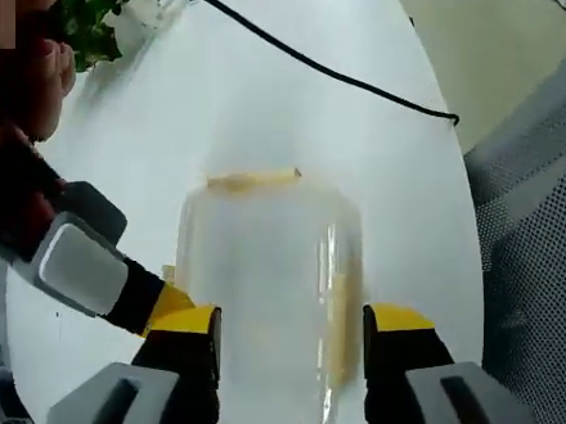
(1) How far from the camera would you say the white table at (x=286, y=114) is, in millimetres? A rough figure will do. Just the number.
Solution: 264
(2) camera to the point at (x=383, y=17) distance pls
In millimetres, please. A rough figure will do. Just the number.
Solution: 258
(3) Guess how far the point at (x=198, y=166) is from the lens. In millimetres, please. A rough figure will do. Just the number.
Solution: 287
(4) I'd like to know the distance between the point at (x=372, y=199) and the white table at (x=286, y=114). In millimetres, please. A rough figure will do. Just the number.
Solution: 125
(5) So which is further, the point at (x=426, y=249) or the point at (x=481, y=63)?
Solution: point at (x=481, y=63)
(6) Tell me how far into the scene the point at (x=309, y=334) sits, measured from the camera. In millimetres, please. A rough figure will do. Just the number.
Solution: 198
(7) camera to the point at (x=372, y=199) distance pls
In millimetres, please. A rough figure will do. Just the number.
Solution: 210
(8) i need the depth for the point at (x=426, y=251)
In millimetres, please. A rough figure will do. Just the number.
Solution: 184
